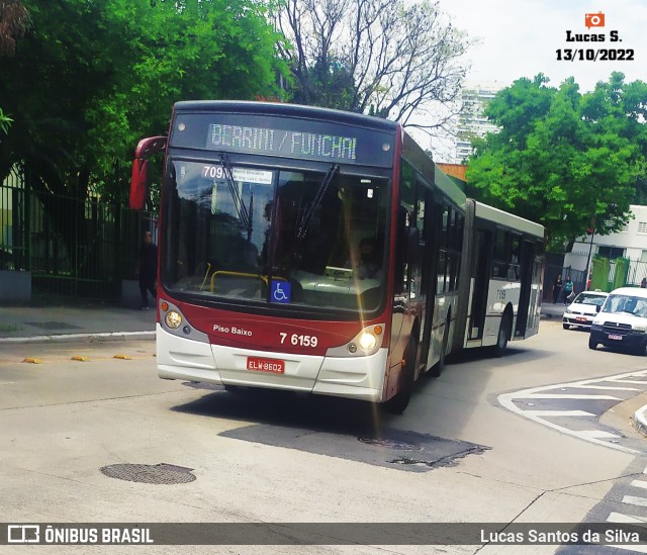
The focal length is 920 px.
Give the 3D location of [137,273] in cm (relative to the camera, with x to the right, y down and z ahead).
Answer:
(-493, -11, 2439)

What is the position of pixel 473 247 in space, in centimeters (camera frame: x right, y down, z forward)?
(288, -58, 1759)

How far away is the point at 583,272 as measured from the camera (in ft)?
194

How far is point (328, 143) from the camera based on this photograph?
9289mm

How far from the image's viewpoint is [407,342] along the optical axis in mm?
10727

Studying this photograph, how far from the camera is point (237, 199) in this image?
920 cm

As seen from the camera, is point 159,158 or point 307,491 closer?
point 307,491

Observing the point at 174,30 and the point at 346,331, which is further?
the point at 174,30

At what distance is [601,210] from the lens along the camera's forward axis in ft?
140

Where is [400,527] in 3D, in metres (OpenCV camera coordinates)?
(0.52, 1.67, 6.12)

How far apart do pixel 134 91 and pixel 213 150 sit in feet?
41.5

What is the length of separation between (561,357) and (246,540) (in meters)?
19.2

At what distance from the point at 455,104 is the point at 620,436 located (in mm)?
33165

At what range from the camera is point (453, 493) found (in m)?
7.33

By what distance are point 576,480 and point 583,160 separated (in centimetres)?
3571

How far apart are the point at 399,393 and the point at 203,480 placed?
445 cm

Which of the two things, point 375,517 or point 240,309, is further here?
point 240,309

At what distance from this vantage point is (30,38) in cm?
1892

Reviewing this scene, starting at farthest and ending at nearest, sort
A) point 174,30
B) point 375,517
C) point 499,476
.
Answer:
point 174,30
point 499,476
point 375,517

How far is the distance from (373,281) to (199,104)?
8.56 feet

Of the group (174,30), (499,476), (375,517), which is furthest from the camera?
(174,30)

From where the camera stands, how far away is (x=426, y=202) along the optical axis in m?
11.4

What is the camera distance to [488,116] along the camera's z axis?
153ft
